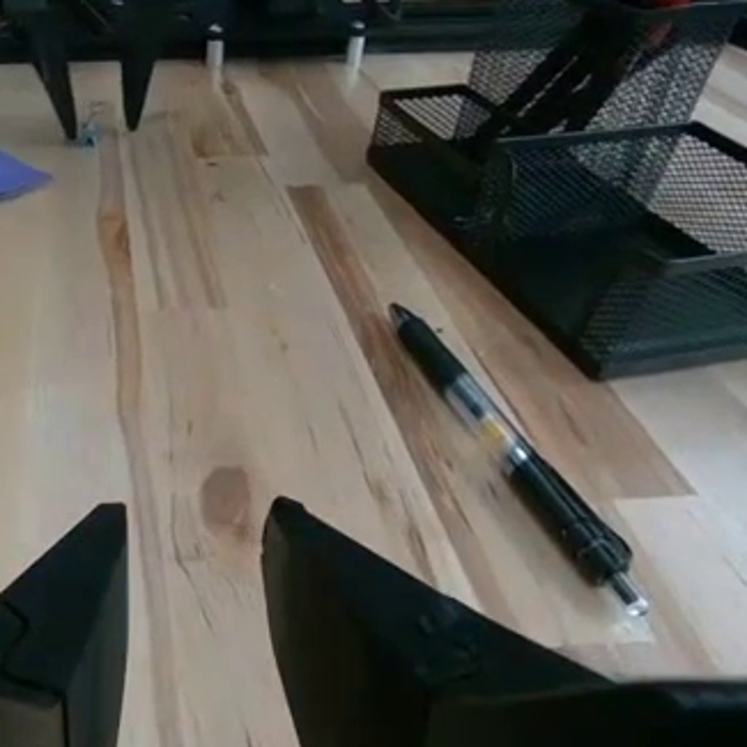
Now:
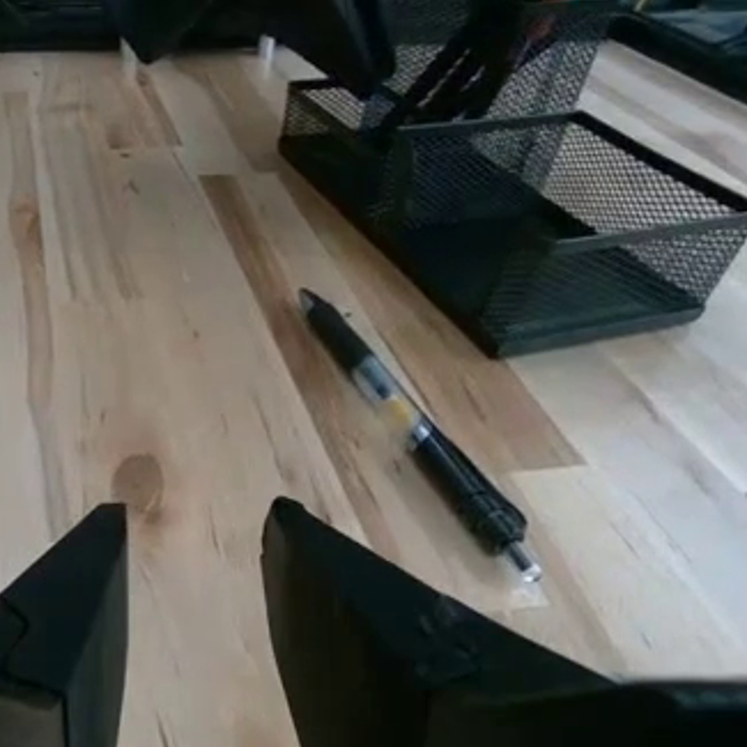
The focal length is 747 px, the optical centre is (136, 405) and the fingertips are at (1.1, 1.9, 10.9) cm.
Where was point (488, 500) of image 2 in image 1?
[590, 528]
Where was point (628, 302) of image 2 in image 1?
[745, 324]
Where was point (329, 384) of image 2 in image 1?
[421, 402]
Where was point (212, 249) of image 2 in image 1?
[300, 260]
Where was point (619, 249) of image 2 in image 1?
[737, 269]
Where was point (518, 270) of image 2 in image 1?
[623, 289]
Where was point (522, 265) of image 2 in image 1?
[629, 284]
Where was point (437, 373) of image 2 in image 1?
[535, 394]
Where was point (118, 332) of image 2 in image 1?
[205, 341]
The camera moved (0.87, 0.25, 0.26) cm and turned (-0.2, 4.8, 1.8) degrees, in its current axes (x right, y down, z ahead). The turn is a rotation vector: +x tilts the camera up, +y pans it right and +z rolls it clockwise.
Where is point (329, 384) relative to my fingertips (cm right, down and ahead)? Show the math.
In image 1: (421, 402)
Lens distortion: small
Without the rotation = (421, 402) rotated by (0.2, -4.8, -1.8) degrees = (351, 392)
Parallax in x = 351 - 329 = 22 px
Pixels from centre = 351 - 136 = 215 px
Depth = (focal length * move right - pixels from centre * move ahead) / parallax = (747 * 0.87 - 215 * 0.26) / 22 = (649.89 - 55.9) / 22 = 593.99 / 22 = 27.0 cm
Right of the camera = (x - centre x) * depth / focal length = (329 - 136) * 27.0 / 747 = 7.0 cm
Down from the camera = (y - centre y) * depth / focal length = (384 - 405) * 27.0 / 747 = -0.8 cm
From the fingertips = (right, down, depth) - fingertips = (7.0, -0.8, 27.0) - (1.1, 1.9, 10.9) = (5.9, -2.7, 16.1) cm
Between the fingers? no
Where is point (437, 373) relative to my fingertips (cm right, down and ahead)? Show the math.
In image 1: (535, 394)
Lens distortion: small
Without the rotation = (535, 394) rotated by (0.2, -4.8, -1.8) degrees = (457, 381)
Parallax in x = 457 - 437 = 20 px
Pixels from centre = 457 - 136 = 321 px
Depth = (focal length * move right - pixels from centre * move ahead) / parallax = (747 * 0.87 - 321 * 0.26) / 20 = (649.89 - 83.46) / 20 = 566.43 / 20 = 28.3 cm
Right of the camera = (x - centre x) * depth / focal length = (437 - 136) * 28.3 / 747 = 11.4 cm
Down from the camera = (y - centre y) * depth / focal length = (373 - 405) * 28.3 / 747 = -1.2 cm
From the fingertips = (right, down, depth) - fingertips = (11.4, -1.2, 28.3) - (1.1, 1.9, 10.9) = (10.3, -3.1, 17.4) cm
Between the fingers? no
